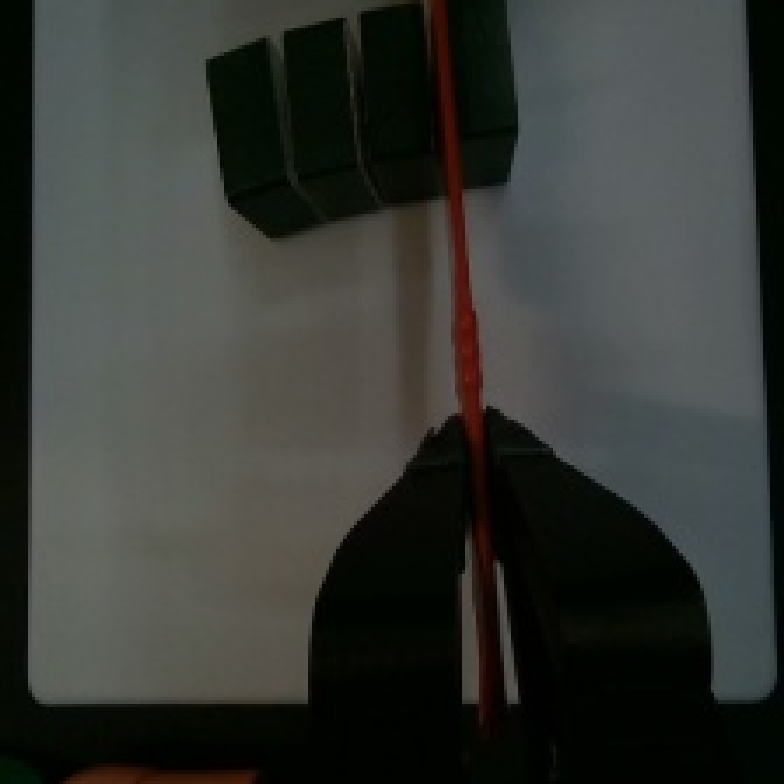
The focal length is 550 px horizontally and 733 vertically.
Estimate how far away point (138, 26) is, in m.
0.214
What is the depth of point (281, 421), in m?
0.203
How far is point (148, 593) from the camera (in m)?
0.204
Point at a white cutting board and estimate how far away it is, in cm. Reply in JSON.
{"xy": [215, 404], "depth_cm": 20.5}
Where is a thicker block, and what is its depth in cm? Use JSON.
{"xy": [243, 85], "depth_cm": 17.1}
